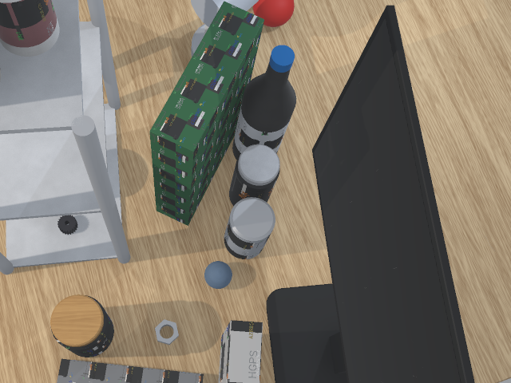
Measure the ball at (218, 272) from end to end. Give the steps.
Actual size ≈ 4.1 cm
Edge pixels: (218, 261), (218, 288)
Apparent size = 288 - 261 = 27 px
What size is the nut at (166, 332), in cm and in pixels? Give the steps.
Actual size ≈ 3.7 cm
Edge pixels: (164, 319), (169, 344)
Apparent size = √((169 - 164)² + (344 - 319)²) = 25 px
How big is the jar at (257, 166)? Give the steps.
Actual size ≈ 8.0 cm
Edge pixels: (250, 196), (263, 145)
Apparent size = √((263 - 250)² + (196 - 145)²) = 53 px
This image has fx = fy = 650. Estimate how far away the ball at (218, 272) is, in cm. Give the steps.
Depth = focal length × actual size / apparent size = 650 × 4.1 / 27 = 98.7 cm
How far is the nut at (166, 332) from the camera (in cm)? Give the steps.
Depth = focal length × actual size / apparent size = 650 × 3.7 / 25 = 96.2 cm
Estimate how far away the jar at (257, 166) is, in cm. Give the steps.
Depth = focal length × actual size / apparent size = 650 × 8.0 / 53 = 98.1 cm
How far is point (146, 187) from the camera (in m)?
1.05
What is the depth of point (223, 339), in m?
0.92
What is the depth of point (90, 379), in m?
0.92
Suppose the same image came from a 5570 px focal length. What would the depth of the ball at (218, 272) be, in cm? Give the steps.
Depth = focal length × actual size / apparent size = 5570 × 4.1 / 27 = 845.8 cm
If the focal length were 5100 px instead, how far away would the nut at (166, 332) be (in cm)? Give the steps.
Depth = focal length × actual size / apparent size = 5100 × 3.7 / 25 = 754.8 cm
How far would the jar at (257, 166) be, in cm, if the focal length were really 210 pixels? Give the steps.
Depth = focal length × actual size / apparent size = 210 × 8.0 / 53 = 31.7 cm
